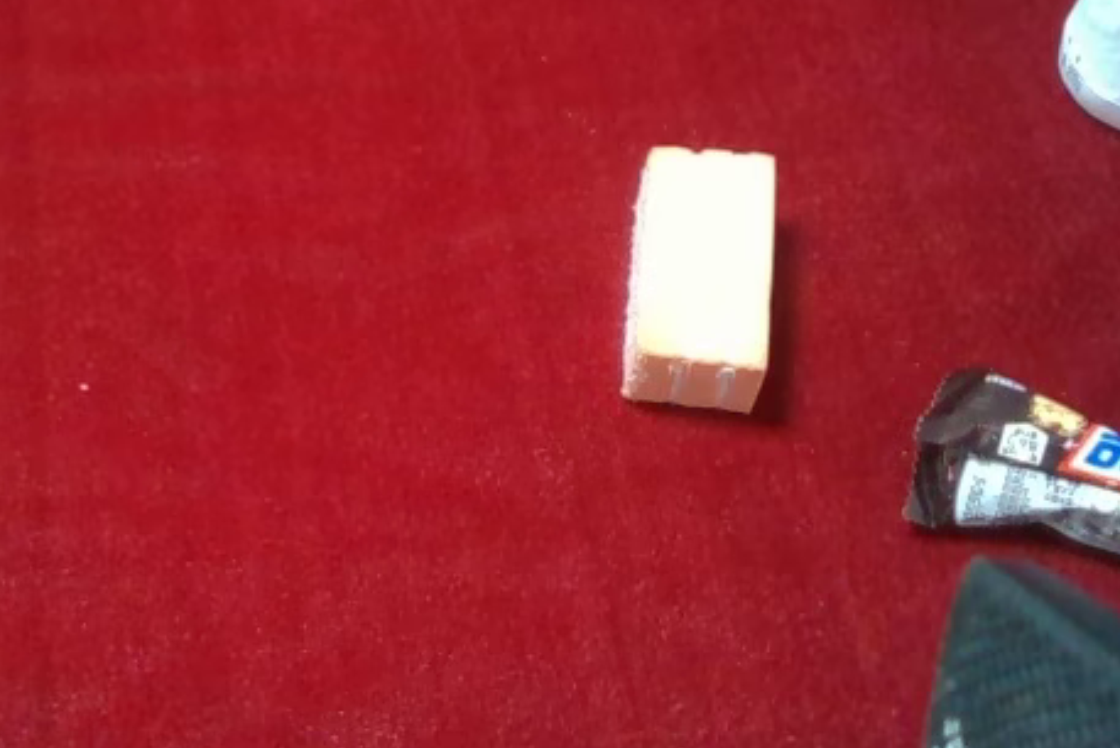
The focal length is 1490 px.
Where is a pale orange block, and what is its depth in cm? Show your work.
Position in the image: (702, 273)
Edge pixels: (692, 407), (709, 150)
Size in the image = √((709 − 692)² + (407 − 150)²) = 258 px
Physical size ≈ 7.0 cm
Depth = focal length × physical size / size in the image = 1490 × 7.0 / 258 = 40.4 cm
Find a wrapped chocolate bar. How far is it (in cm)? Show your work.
Position in the image: (1030, 467)
Edge pixels: (1016, 525), (1035, 394)
Size in the image = √((1035 − 1016)² + (525 − 394)²) = 132 px
Physical size ≈ 3.2 cm
Depth = focal length × physical size / size in the image = 1490 × 3.2 / 132 = 36.1 cm
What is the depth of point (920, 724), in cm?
34.9
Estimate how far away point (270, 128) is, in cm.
44.5
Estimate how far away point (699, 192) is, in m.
0.395
